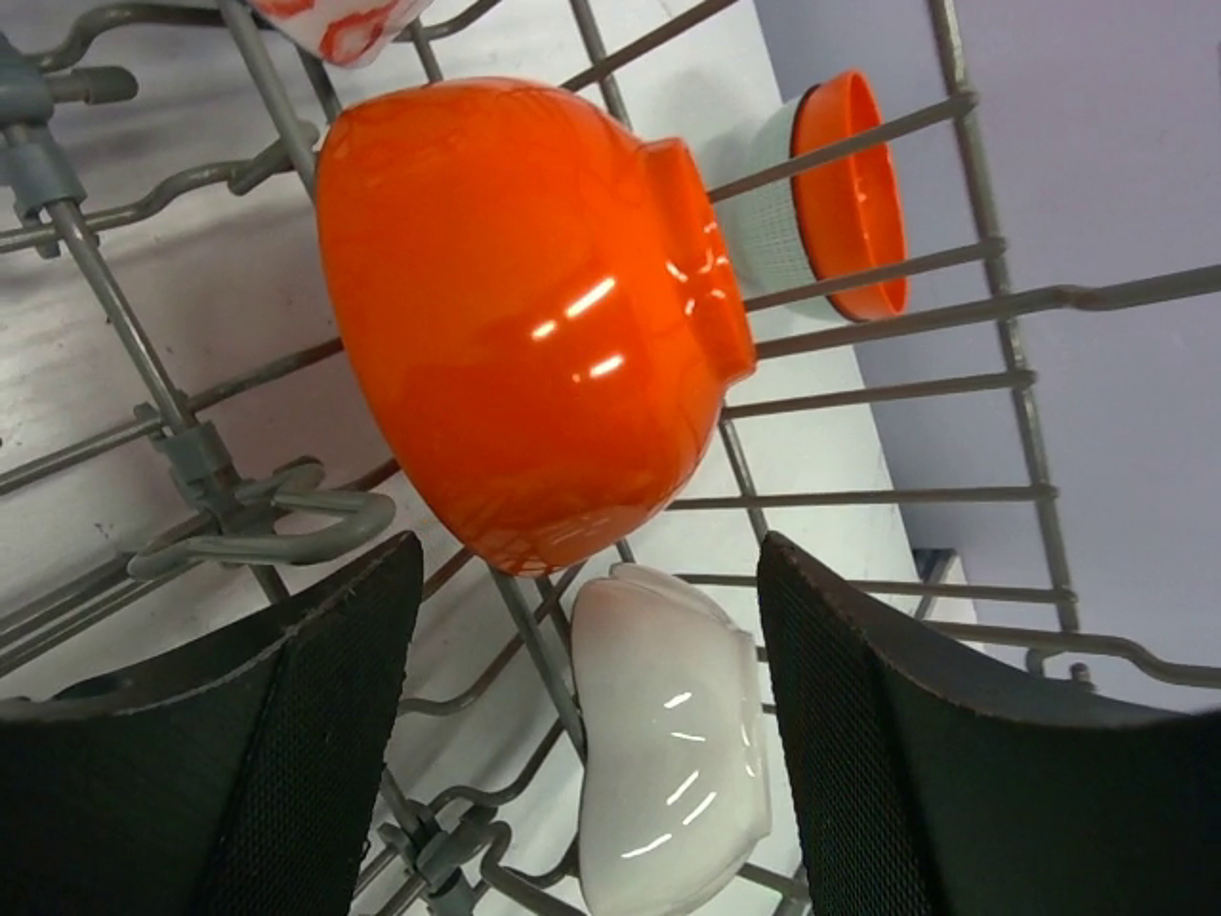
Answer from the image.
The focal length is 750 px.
1. How wide do my fingers need to spread to hold the orange bowl located at (516, 306)?
Approximately 7.2 cm
2. Of the white bowl located at (668, 733) and the orange bowl located at (516, 306), which one is farther from the camera?
The white bowl
3. distance from the orange bowl located at (516, 306) to the white bowl located at (668, 733)?
Approximately 10.5 cm
